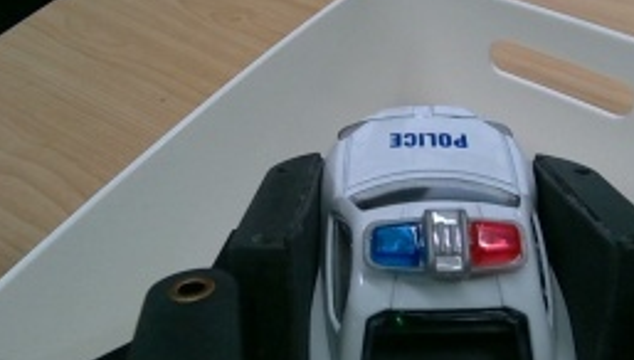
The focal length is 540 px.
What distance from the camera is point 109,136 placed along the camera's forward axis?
1.174ft

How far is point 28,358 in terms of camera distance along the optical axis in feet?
0.662

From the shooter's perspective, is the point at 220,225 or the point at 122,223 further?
the point at 220,225

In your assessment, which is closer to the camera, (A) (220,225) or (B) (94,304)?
(B) (94,304)

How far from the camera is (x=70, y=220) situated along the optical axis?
19.7cm

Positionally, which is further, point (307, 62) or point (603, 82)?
point (603, 82)

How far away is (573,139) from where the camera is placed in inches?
9.80

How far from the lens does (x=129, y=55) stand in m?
0.407

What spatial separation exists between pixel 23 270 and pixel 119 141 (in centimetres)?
17.5

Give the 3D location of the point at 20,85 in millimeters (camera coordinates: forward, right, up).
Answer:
(406, -208, 68)

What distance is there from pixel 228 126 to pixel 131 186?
46 millimetres

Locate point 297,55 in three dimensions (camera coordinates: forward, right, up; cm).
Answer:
(24.3, -0.8, 5.6)

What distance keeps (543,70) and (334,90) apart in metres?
0.149

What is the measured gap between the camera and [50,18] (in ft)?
1.494

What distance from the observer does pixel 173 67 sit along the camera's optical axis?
0.389 meters

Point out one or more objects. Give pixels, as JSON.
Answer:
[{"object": "white toy police car", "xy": [432, 279]}]

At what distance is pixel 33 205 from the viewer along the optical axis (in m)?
0.333

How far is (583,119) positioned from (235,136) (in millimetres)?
160
